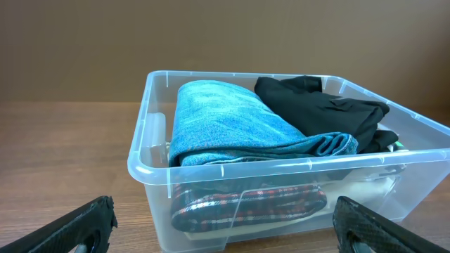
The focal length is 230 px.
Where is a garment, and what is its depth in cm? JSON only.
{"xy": [320, 112], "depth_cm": 29.3}
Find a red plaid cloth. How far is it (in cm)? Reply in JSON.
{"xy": [204, 210], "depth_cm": 20.1}
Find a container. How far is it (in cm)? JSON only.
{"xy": [392, 178], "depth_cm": 24.9}
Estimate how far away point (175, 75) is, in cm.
40.2
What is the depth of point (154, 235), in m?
0.272
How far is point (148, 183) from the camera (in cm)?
16.0
